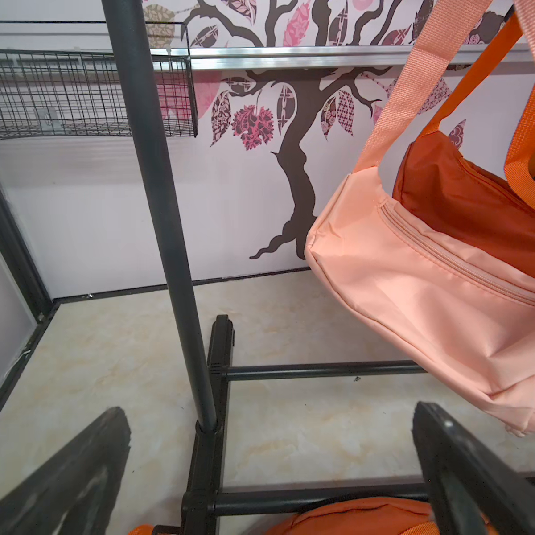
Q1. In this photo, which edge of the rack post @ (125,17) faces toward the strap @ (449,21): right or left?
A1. right

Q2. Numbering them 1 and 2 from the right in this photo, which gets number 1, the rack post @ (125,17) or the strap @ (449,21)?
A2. the strap

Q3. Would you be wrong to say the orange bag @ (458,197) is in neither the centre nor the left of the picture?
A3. no

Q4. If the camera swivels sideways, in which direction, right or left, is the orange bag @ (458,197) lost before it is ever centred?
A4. left

